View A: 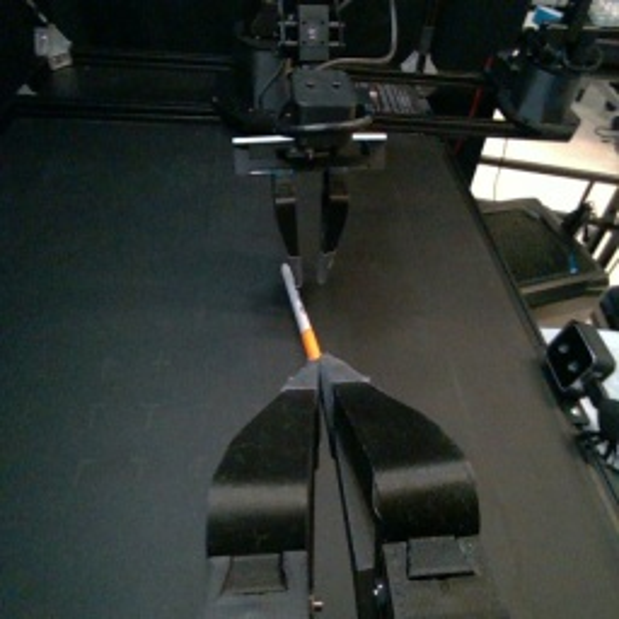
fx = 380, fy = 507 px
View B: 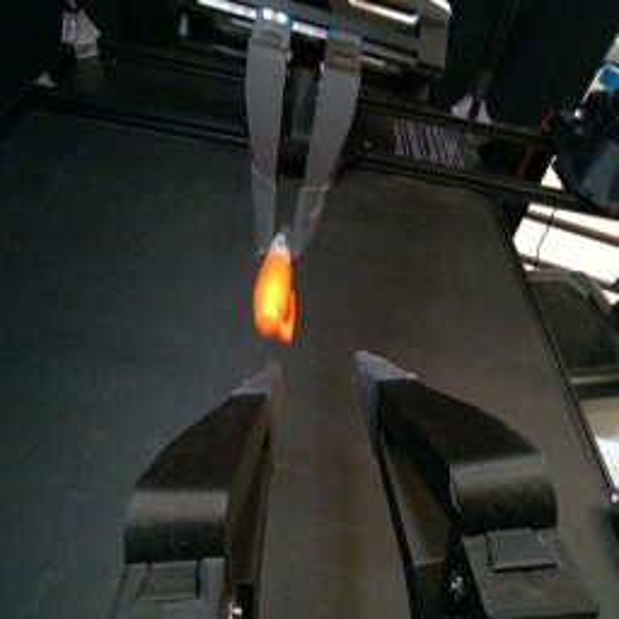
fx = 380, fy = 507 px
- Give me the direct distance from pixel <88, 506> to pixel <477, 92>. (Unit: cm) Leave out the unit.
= 82.3
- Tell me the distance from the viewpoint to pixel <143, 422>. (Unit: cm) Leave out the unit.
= 33.5
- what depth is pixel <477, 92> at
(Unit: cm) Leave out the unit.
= 75.7
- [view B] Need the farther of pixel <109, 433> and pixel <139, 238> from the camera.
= pixel <139, 238>
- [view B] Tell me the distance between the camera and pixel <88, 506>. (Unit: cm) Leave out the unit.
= 29.2
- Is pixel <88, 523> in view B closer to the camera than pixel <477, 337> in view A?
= yes
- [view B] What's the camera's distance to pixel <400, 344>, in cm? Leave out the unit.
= 43.2
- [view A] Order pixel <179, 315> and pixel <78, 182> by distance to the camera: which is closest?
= pixel <179, 315>
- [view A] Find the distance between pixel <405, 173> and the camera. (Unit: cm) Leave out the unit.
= 63.3
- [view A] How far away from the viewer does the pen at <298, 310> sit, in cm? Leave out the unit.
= 43.1
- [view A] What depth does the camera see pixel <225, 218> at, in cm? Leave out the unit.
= 52.2
